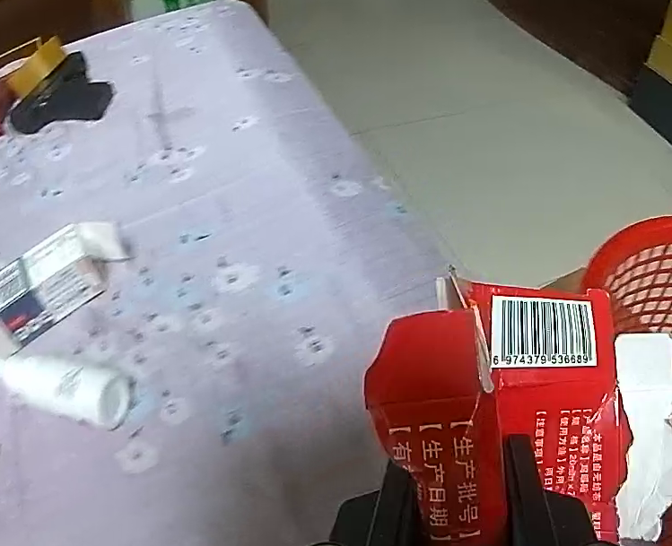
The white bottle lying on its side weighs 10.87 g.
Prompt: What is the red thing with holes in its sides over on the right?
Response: It is a plastic basket.

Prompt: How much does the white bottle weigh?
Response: 10.87 g

Prompt: In terms of depth, which comes first from the camera: the small box @ x=36, y=278 or the purple flowered tablecloth @ x=215, y=215?
Response: The small box, it seems.

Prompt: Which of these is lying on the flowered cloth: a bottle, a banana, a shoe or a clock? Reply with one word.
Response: Bottle

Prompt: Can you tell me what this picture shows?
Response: A gripper holds a torn red carton with a barcode beside a table covered in a pale purple flowered cloth, with a white bottle and a small box lying on it.

